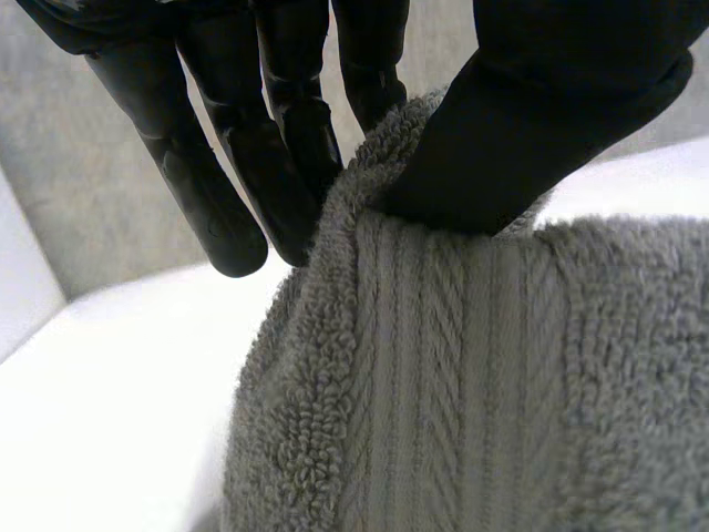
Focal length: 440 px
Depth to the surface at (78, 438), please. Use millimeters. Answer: roughly 304 mm
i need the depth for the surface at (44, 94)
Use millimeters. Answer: roughly 541 mm
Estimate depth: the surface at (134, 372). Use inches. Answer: roughly 15 in
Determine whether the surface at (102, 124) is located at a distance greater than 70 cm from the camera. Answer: no
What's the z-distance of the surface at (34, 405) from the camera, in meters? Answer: roughly 0.36 m
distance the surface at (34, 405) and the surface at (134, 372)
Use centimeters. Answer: roughly 8 cm
